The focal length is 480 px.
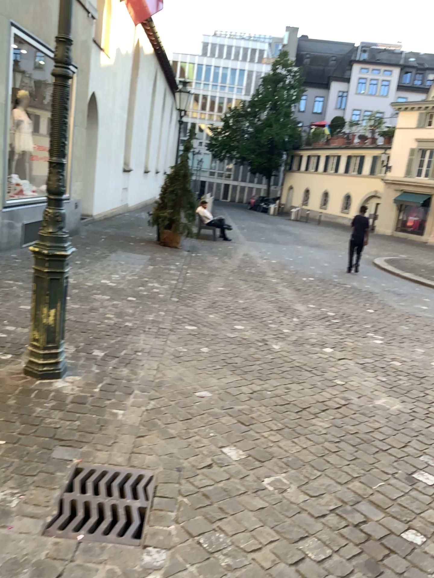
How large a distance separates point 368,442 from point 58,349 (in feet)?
7.03

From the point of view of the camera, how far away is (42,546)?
1.70 meters

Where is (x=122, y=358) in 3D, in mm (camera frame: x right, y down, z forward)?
(-709, 576, 3650)

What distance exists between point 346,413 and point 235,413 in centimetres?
79

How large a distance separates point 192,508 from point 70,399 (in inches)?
44.8

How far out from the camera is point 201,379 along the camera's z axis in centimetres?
349

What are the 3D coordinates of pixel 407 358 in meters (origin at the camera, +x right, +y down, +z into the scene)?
(1.86, 0.75, 4.73)

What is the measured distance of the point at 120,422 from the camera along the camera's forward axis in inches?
105

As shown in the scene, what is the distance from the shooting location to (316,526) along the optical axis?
202 centimetres

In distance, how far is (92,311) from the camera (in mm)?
4809

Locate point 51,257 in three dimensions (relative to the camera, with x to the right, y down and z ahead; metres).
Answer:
(-1.01, -0.15, 2.97)

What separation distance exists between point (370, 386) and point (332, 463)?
4.65ft

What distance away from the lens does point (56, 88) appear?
9.38 feet

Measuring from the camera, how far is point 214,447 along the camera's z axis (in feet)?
8.37

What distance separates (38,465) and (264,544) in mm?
1035

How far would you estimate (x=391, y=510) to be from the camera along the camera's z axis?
222 cm

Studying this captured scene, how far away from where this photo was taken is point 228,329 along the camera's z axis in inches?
193

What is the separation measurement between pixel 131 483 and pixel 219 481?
0.40 metres
